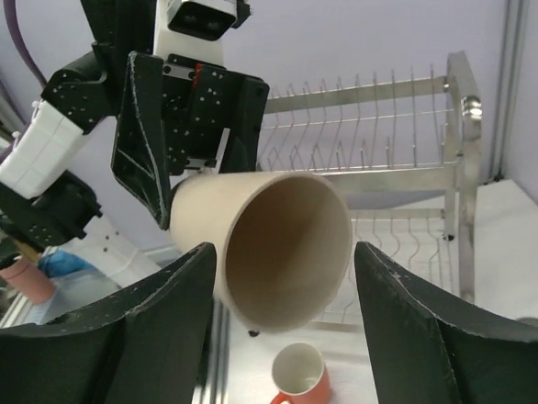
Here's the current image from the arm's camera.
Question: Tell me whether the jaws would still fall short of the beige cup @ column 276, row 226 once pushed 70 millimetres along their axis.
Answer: No

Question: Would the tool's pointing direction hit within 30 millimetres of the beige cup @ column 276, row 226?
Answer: No

